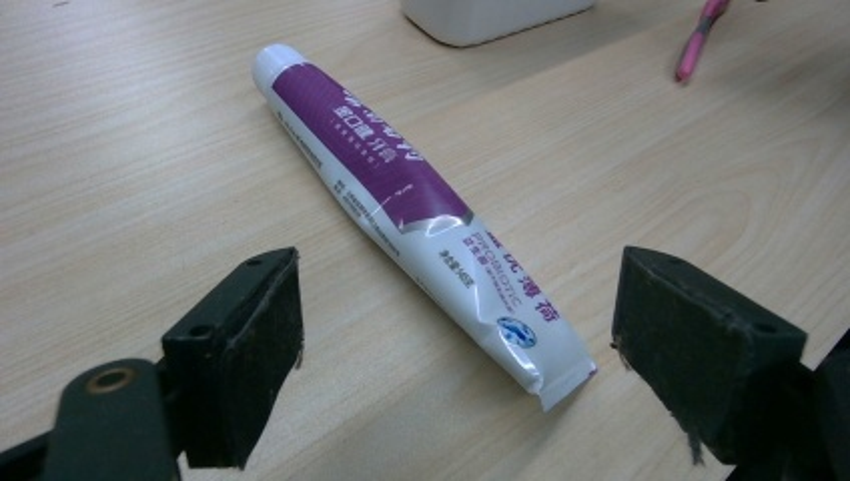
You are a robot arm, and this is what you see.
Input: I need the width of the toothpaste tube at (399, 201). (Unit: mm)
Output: Around 33 mm.
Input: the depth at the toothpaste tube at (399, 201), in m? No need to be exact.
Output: Around 0.16 m.
